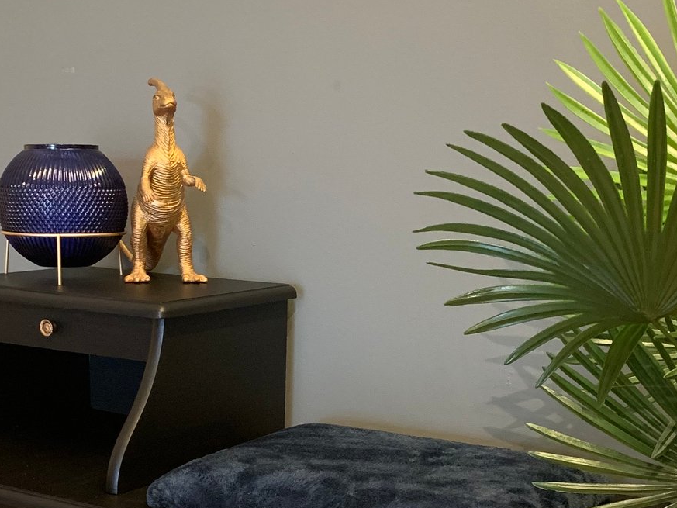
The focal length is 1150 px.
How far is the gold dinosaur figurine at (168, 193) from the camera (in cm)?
175.8
